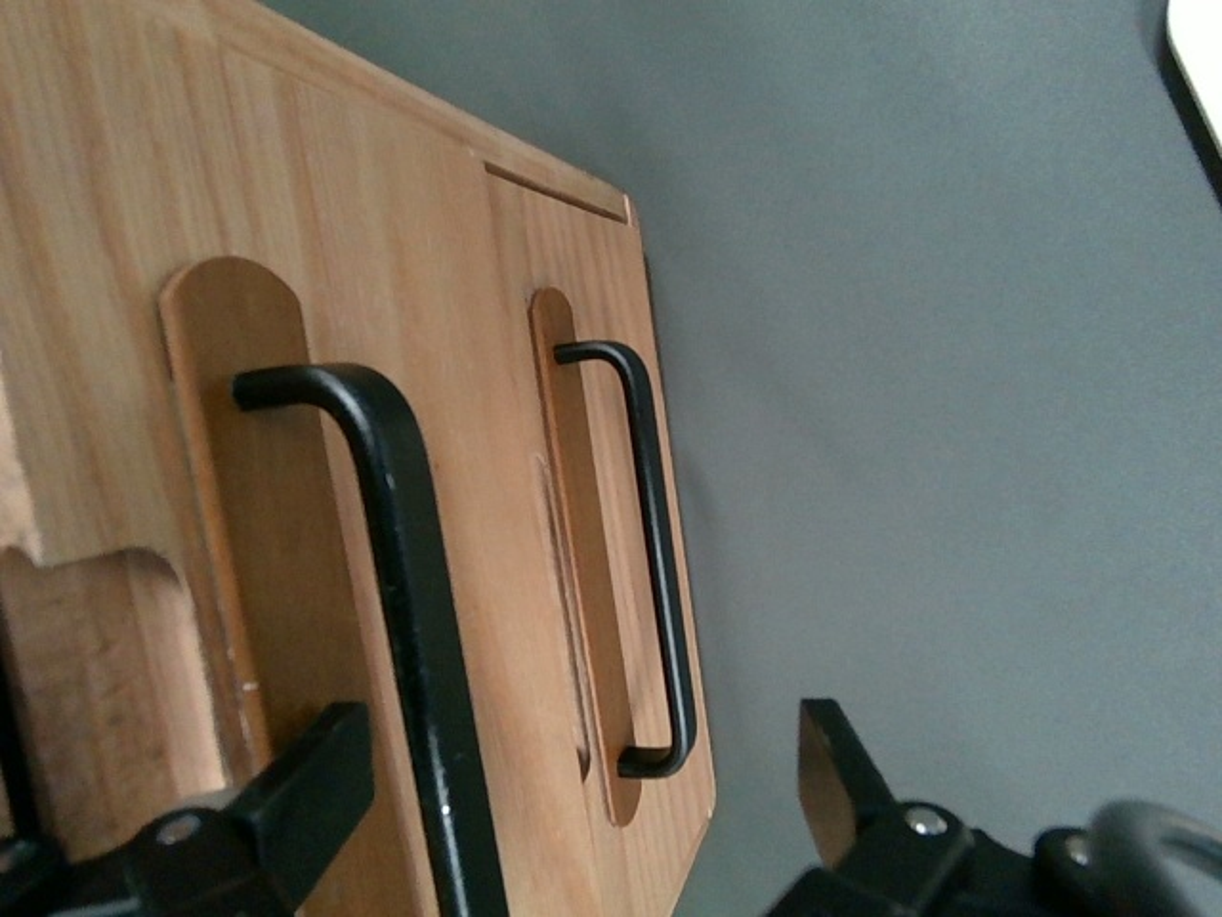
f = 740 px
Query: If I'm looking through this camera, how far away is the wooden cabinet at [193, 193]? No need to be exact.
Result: About 133 millimeters.
